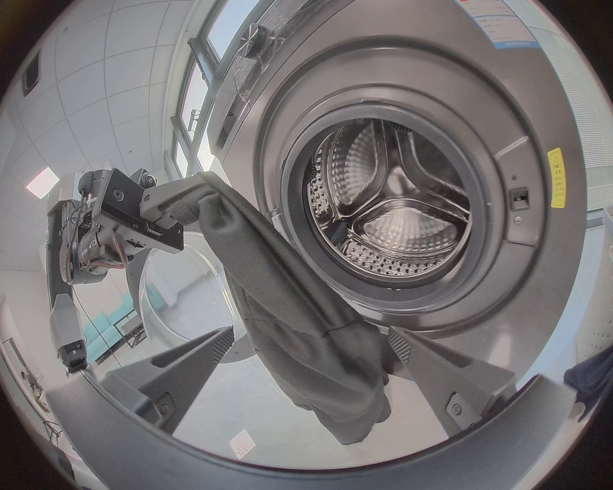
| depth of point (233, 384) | 559 millimeters |
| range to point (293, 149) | 226 millimeters |
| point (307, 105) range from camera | 181 millimeters |
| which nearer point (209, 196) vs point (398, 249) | point (209, 196) |
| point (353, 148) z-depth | 456 millimeters |
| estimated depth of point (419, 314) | 225 millimeters |
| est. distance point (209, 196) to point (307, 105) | 180 millimeters |
